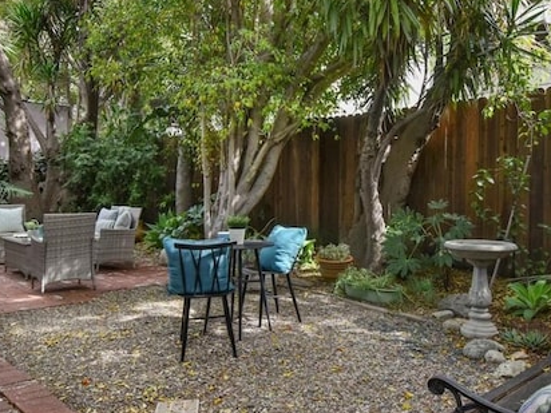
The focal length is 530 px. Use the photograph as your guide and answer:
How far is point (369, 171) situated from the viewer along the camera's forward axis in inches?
231

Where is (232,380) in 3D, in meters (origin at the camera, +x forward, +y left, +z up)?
(3.33, 0.27, -1.10)

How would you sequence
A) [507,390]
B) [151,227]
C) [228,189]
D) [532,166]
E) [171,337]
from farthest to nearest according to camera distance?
1. [151,227]
2. [228,189]
3. [532,166]
4. [171,337]
5. [507,390]

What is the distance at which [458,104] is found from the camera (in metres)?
5.86

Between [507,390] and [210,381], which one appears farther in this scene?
[210,381]

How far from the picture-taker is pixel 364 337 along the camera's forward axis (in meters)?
4.18

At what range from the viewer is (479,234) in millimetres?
5854

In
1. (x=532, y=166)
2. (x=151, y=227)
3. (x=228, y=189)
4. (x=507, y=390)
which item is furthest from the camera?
(x=151, y=227)

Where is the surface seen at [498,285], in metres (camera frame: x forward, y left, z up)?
(5.40, -2.32, -0.82)

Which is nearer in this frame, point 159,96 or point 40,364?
point 40,364

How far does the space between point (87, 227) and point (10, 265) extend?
1783 millimetres

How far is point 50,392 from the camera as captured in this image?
314cm

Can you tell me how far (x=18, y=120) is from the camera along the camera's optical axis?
32.1 feet

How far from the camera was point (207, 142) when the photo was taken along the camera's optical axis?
7245 millimetres

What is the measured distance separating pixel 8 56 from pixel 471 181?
33.8 feet

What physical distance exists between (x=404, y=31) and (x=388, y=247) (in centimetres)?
218

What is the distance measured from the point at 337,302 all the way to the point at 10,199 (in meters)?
7.28

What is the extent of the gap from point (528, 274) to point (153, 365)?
3.90m

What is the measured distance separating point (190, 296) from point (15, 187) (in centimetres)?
690

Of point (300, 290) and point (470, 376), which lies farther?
point (300, 290)

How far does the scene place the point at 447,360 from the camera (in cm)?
365

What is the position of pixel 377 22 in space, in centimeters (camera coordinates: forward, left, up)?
(474, -92, 166)

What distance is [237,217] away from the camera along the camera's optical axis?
22.4ft
